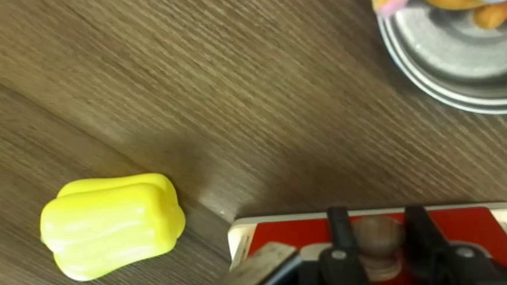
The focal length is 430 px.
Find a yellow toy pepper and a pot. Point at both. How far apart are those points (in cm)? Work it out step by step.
Yellow toy pepper: at (111, 220), depth ≈ 20.1 cm
Pot: at (493, 72), depth ≈ 19.2 cm
Difference across the image ≈ 18.6 cm
Depth difference = 20.1 − 19.2 = 0.9 cm
Distance = √(difference across the image² + depth difference²) = √(18.6² + 0.9²) = 18.6 cm
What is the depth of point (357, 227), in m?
0.17
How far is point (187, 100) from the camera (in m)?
0.21
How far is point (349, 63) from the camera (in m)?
0.20
